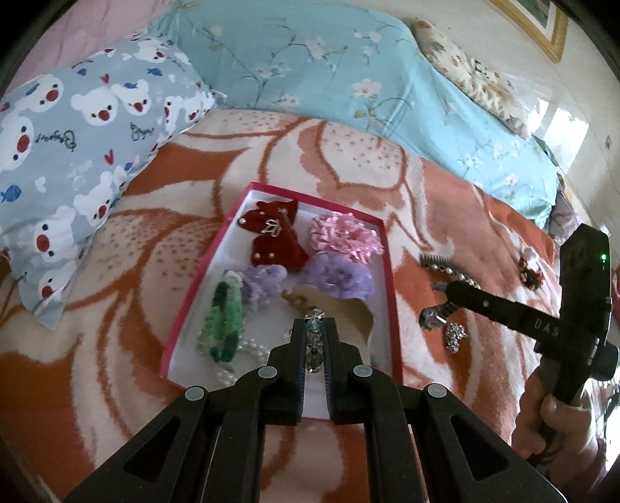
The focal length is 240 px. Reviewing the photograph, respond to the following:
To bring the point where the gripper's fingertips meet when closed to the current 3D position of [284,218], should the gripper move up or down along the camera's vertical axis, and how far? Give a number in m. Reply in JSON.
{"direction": "up", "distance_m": 0.097}

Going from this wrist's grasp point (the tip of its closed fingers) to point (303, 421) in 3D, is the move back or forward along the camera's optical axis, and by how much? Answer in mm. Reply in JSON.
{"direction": "forward", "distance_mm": 43}

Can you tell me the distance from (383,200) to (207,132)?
15.12 inches

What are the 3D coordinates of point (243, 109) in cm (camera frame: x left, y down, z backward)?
(15.8, -35.1, -43.9)

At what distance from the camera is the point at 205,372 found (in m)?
0.178

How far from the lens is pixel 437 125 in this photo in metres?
0.470

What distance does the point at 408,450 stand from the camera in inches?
1.69

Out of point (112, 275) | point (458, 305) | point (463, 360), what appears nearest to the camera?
point (458, 305)

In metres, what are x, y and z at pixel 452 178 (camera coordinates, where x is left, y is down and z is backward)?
(-0.363, -0.230, -0.526)

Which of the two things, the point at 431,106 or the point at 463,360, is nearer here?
the point at 463,360

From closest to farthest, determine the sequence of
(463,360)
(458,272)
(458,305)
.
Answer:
(458,305), (463,360), (458,272)

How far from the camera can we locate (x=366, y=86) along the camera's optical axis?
41.0 centimetres

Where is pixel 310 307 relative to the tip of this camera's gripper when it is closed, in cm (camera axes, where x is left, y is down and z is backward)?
(0.3, 0.4, -9.5)

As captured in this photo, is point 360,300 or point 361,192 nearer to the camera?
point 360,300

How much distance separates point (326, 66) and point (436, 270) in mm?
467

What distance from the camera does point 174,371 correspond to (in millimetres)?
168

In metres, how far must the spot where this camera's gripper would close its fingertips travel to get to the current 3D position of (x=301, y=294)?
0.103

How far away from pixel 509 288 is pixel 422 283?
0.250 metres

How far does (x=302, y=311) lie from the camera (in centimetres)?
22.9

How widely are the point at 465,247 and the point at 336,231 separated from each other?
1.070 ft

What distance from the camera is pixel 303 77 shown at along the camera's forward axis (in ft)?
1.308

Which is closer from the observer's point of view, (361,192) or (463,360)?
(463,360)

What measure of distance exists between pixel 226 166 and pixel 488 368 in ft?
1.733

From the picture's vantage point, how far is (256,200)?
33.8 centimetres

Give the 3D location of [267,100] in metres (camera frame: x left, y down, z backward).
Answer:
(0.103, -0.370, -0.438)

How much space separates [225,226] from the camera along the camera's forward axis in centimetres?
27.2

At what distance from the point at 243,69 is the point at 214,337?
20.99 inches
